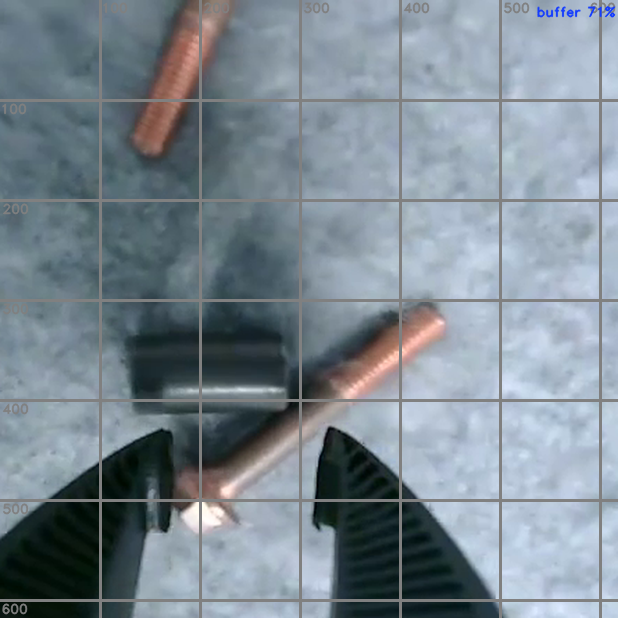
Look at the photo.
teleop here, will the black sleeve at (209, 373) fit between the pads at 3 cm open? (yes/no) yes
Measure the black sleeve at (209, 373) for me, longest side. roughly 3.4 cm
